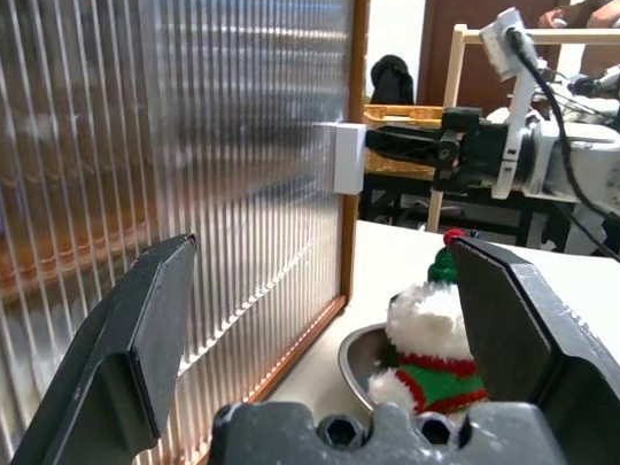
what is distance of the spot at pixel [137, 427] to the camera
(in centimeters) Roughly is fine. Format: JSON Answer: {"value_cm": 7}
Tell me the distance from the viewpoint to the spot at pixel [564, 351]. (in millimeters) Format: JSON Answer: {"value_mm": 68}
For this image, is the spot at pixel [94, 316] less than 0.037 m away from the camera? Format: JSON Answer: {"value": false}
